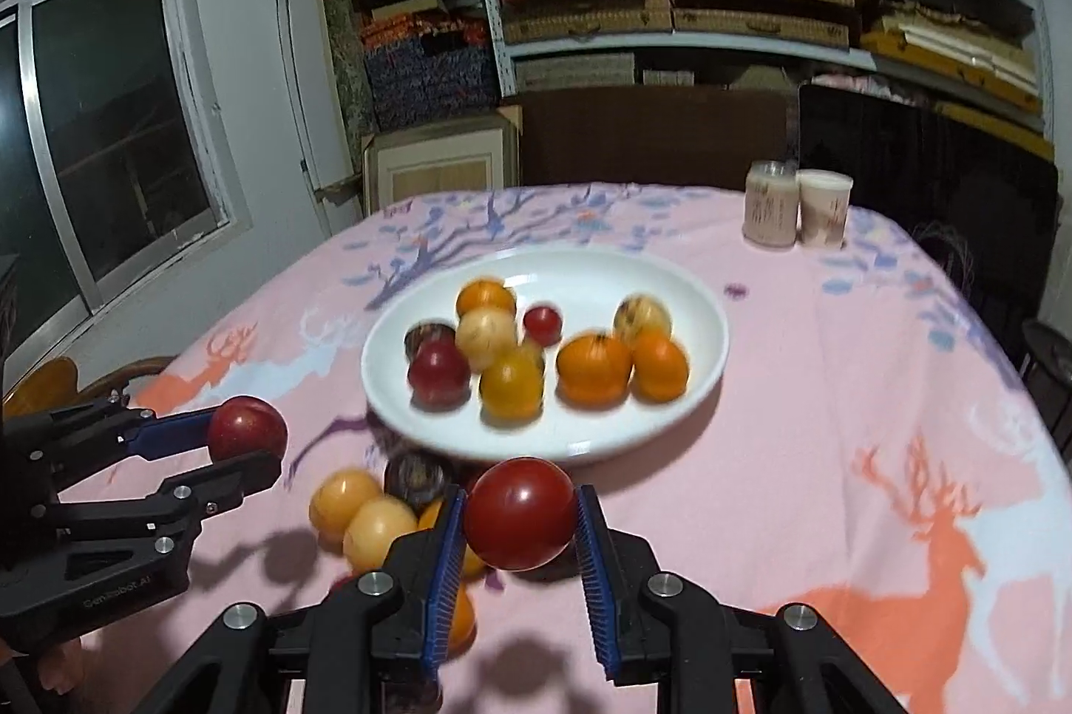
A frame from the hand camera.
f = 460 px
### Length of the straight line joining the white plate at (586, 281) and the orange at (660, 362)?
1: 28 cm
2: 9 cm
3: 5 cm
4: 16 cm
4

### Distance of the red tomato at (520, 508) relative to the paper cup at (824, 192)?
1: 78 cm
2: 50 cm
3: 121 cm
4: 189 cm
2

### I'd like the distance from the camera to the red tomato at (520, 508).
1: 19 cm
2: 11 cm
2

